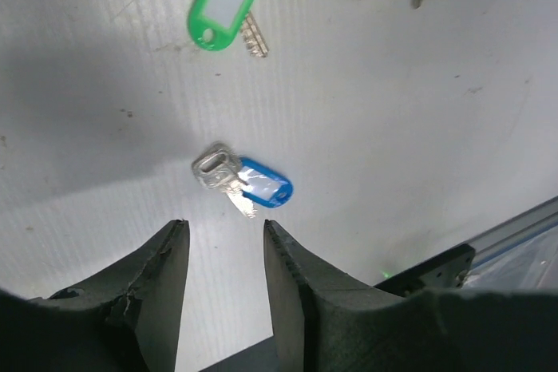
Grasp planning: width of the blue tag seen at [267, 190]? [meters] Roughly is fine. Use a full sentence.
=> To grasp the blue tag seen at [267, 190], the gripper must open about 0.02 meters.
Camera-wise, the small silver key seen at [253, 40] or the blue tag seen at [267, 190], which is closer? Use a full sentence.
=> Looking at the small silver key seen at [253, 40] and the blue tag seen at [267, 190], the camera sits closer to the small silver key.
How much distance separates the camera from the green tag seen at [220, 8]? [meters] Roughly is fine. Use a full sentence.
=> The green tag seen at [220, 8] has a depth from the camera of 0.14 meters.
